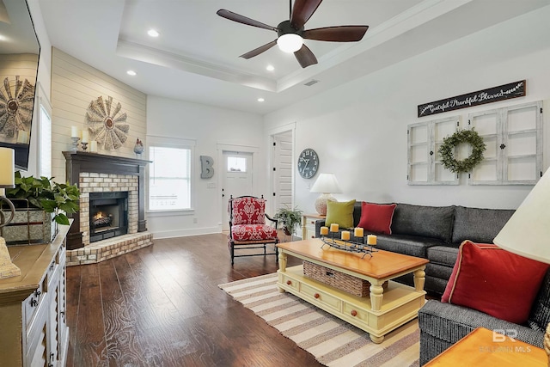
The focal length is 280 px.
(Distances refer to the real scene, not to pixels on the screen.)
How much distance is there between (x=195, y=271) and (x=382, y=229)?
2.59 meters

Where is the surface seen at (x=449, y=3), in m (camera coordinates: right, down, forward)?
(1.84, -1.89, 2.94)

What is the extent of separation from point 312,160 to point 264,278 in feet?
9.85

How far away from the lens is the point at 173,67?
4.45 meters

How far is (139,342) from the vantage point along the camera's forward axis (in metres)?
2.08

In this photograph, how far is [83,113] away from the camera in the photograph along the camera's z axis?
4461 mm

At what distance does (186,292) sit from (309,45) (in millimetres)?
3705

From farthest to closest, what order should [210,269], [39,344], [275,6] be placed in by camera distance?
[210,269]
[275,6]
[39,344]

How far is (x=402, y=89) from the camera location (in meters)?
4.19

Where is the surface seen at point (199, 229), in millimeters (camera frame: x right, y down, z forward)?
(-1720, 1062, 6383)

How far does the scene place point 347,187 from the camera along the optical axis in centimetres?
503

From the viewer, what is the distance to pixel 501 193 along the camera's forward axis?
10.5 feet

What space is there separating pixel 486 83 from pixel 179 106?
5469mm

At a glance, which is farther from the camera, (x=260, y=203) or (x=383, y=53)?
(x=260, y=203)

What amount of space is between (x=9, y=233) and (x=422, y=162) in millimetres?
4273

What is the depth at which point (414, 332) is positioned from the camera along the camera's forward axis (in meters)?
2.22

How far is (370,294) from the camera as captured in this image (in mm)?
2125

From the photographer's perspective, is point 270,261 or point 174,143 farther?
point 174,143

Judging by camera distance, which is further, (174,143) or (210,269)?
(174,143)

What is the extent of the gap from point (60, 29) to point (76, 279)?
305 cm

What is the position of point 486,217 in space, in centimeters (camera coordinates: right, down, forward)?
(229, 37, 302)

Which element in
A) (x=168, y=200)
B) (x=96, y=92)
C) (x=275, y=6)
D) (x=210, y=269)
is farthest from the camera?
(x=168, y=200)

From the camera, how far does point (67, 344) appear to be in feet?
6.49
